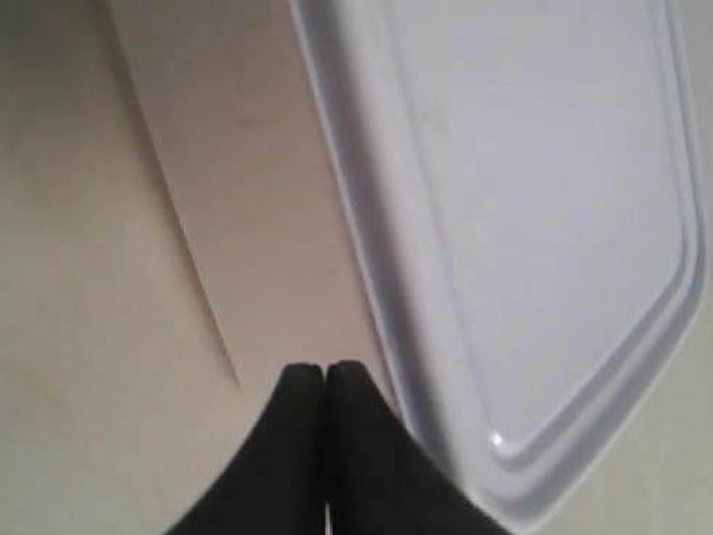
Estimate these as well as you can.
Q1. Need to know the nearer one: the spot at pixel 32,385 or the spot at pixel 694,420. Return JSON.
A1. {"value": "spot at pixel 32,385"}

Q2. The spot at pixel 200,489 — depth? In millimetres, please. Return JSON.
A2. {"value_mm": 164}

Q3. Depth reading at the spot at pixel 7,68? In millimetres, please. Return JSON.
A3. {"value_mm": 128}

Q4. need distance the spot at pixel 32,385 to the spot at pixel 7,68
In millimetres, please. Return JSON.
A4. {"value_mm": 60}

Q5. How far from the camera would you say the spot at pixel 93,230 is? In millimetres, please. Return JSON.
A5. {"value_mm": 142}

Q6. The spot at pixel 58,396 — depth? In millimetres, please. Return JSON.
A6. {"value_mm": 138}

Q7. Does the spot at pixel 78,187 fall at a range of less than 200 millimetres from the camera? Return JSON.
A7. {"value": true}

